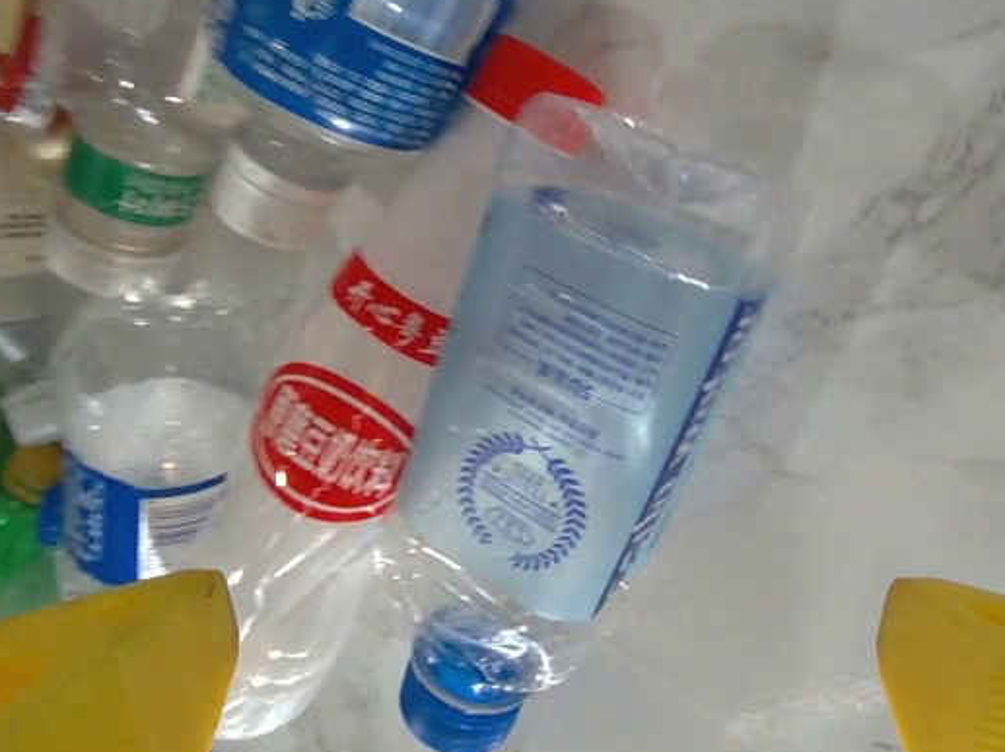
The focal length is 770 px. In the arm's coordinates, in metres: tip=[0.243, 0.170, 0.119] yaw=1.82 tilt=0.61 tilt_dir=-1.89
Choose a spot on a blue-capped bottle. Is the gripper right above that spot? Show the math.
Blue-capped bottle: at (574, 434)
Where the gripper would land: (783, 430)
Offset right in the picture ≈ -0.025 m
Offset up in the picture ≈ 0.008 m
Picture right, in the arm's axes = (cos(yaw), sin(yaw)) = (cos(1.82), sin(1.82)) = (-0.247, 0.969)
Picture up, in the arm's axes = (-sin(yaw), cos(yaw)) = (-0.969, -0.247)
Move = offset right × picture right + offset up × picture up = -0.025 × (-0.247, 0.969) + 0.008 × (-0.969, -0.247) = (-0.002, -0.026) m
Target = tip + move = (0.243, 0.170) + (-0.002, -0.026) = (0.241, 0.144) m
Distance to move = √((-0.002)² + (-0.026)²) = 0.026 m
Lined up (within 0.02 m)? 0.026 ≥ 0.02, so no
